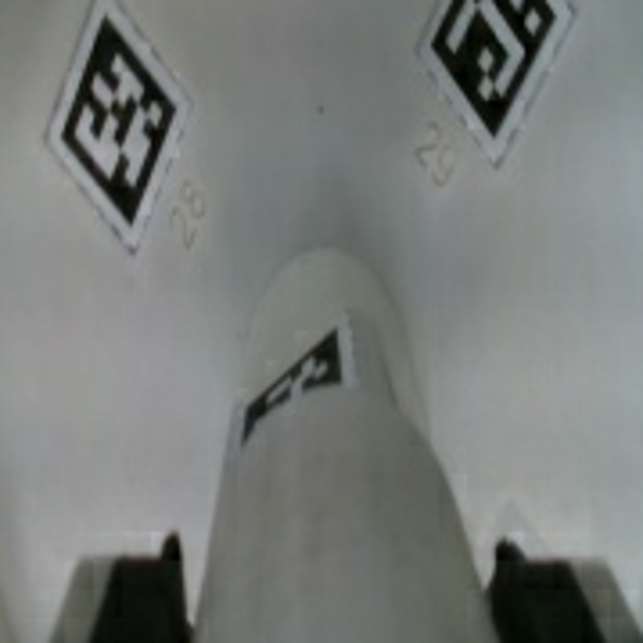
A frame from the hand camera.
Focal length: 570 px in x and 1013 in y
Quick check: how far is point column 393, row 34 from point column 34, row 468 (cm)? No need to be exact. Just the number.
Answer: 11
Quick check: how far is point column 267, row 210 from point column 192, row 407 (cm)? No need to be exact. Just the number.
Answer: 4
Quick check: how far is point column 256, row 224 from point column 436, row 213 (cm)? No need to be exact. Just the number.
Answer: 4
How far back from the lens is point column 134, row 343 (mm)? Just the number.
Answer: 142
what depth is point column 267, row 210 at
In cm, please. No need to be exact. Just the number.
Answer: 14
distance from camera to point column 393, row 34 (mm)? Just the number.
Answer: 131
